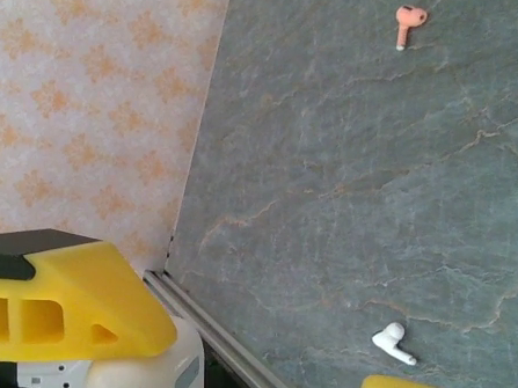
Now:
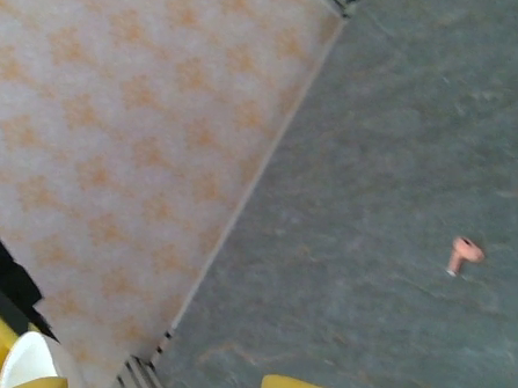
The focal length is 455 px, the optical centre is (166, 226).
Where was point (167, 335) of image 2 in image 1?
[171, 238]
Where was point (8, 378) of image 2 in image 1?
moved
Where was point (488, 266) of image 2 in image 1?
[434, 24]
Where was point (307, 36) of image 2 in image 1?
out of view
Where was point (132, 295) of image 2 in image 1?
[129, 211]
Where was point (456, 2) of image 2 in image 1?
out of view
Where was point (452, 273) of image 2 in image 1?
[401, 48]
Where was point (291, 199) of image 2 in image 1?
[247, 57]
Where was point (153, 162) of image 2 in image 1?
[108, 71]
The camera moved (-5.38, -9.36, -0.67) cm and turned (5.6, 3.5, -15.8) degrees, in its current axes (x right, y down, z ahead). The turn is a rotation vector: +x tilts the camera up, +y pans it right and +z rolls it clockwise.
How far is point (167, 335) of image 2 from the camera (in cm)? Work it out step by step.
Match in image 1: (171, 238)
Lens distortion: small
Corrected for the turn = (171, 238) rotated by (-5.6, -3.5, 15.8) degrees = (134, 279)
Disparity in y = 279 − 335 = -56 px
Pixels from centre = 279 − 226 = 53 px
Depth = (focal length × move down − pixels from centre × move ahead) / disparity = (455 × (-9.36) − 53 × (-0.67)) / (-56) = (-4258.8 − (-35.51)) / (-56) = -4223.29 / (-56) = 75.4 cm
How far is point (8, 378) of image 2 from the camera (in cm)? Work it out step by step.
Match in image 1: it moved, so can't triangulate
Depth by eye ≈ 11.2 cm
